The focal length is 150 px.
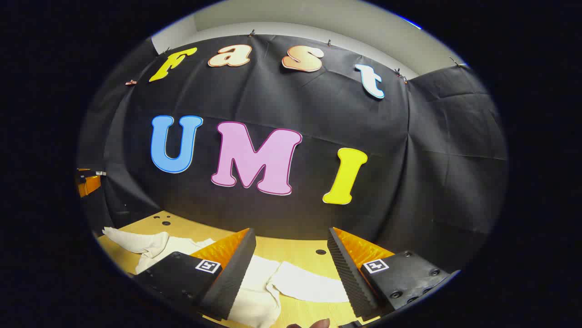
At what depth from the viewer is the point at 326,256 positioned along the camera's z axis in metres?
0.566

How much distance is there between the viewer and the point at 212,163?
0.574 meters

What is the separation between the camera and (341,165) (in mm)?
649

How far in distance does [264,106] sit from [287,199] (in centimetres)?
47.9

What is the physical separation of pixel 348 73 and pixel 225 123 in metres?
0.689

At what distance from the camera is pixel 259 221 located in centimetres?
66.9

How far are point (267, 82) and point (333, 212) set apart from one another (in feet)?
2.577

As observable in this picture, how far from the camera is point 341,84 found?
59.1cm

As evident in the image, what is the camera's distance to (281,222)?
68.4 centimetres

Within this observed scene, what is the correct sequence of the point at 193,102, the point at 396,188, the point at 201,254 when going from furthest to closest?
the point at 396,188, the point at 193,102, the point at 201,254

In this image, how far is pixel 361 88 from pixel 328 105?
261 millimetres

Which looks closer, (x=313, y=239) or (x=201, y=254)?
(x=201, y=254)

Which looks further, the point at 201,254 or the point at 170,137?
the point at 170,137

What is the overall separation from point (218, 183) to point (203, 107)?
1.316 feet

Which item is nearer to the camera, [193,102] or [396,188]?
[193,102]

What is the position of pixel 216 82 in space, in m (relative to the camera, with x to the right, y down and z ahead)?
(-0.355, -0.454, 0.507)

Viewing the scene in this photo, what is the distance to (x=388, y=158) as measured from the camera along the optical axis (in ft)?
2.270

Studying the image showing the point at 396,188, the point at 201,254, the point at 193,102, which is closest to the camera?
the point at 201,254

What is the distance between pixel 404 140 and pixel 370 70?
0.539 m

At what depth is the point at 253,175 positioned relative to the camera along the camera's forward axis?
605 millimetres

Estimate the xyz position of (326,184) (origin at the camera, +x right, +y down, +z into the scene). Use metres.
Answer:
(0.161, 0.088, 0.663)

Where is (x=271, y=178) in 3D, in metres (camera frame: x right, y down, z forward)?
(-0.085, 0.054, 0.617)

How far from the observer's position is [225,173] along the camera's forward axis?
1.935 ft
